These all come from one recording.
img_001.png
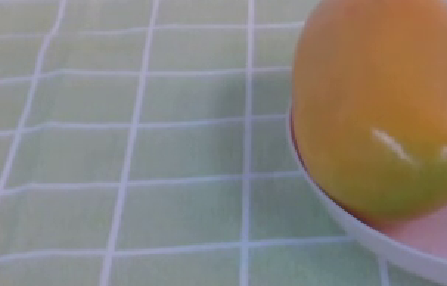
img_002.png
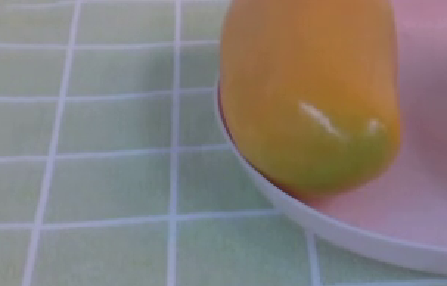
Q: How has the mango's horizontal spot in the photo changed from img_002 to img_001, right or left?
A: Right
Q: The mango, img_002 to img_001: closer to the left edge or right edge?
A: Right edge
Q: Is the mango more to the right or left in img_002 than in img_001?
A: Left
